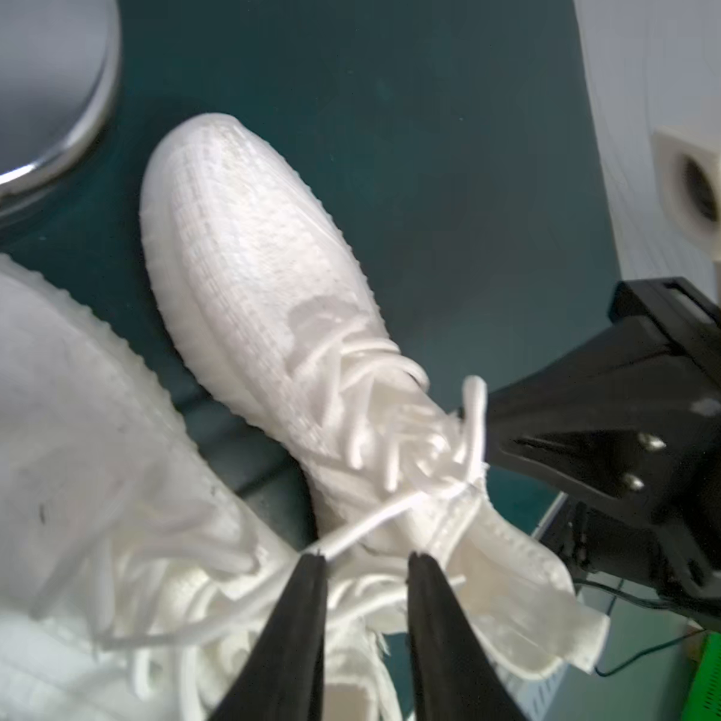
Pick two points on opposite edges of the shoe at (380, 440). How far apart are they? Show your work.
True size ~ 22.7 cm
Edges: (171, 132), (541, 677)
Size in the image = sqrt((541 - 171)**2 + (677 - 132)**2) = 659 px
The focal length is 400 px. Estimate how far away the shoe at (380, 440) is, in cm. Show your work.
Distance = focal length * true size / size in the image = 400 * 22.7 / 659 = 13.8 cm
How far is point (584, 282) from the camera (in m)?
0.438
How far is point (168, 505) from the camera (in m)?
0.112
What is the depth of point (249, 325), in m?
0.143
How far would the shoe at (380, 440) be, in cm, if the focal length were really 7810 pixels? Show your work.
Distance = focal length * true size / size in the image = 7810 * 22.7 / 659 = 269.0 cm
